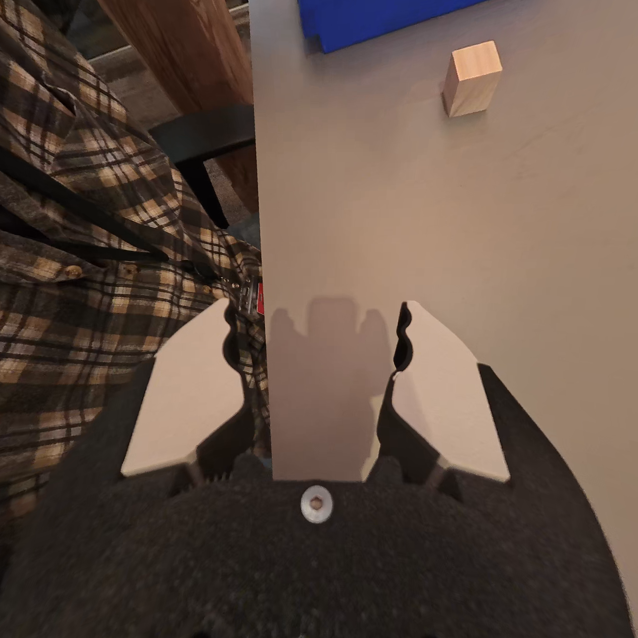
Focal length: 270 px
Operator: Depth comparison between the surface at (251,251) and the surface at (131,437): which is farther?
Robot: The surface at (251,251) is the farther one.
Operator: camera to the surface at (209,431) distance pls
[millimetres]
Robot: About 65 mm from the camera.
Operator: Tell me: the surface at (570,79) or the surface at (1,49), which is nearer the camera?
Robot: The surface at (1,49), by the look of it.
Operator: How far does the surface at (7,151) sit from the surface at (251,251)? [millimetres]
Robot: That's roughly 286 mm.
